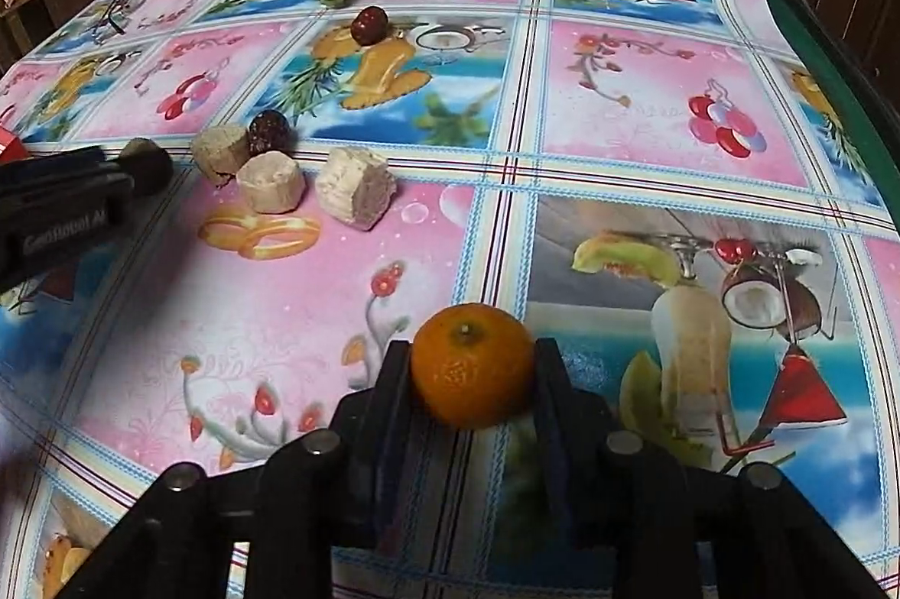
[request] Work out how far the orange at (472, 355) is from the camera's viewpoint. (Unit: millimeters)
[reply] 98
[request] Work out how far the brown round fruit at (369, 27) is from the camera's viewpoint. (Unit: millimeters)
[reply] 236
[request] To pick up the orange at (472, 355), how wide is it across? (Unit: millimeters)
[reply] 27
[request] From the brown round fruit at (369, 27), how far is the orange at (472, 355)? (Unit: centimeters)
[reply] 20.4
